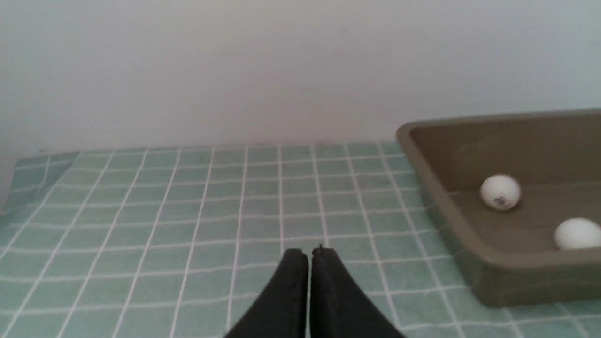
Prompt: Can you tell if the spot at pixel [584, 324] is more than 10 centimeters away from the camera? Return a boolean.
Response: true

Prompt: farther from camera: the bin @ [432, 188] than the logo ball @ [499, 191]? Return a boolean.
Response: false

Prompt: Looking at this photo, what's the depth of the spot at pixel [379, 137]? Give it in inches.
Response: Approximately 24.5 inches.

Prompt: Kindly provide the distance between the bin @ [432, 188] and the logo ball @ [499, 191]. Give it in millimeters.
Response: They're about 138 millimeters apart.

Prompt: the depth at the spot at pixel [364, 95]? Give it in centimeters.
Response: I'd estimate 58.3 centimeters.

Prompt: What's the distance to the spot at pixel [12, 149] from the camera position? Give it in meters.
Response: Roughly 0.612 meters.

